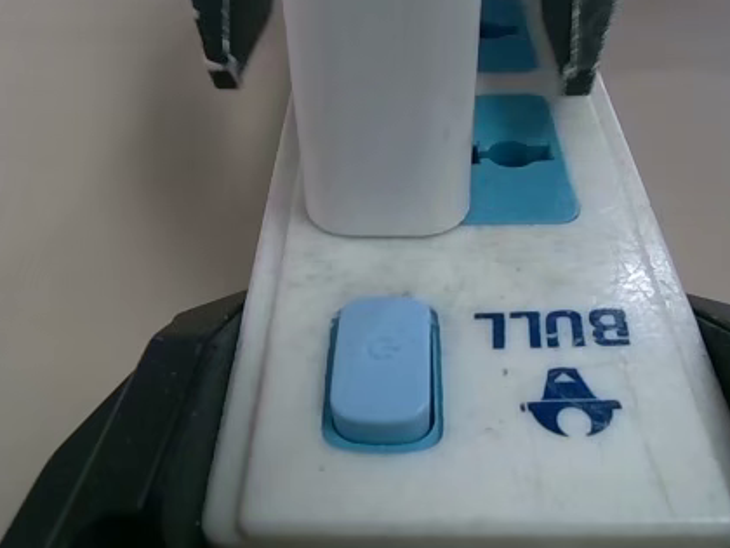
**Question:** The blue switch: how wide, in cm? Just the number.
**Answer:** 1.2

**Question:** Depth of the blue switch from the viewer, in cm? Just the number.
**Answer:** 7.5

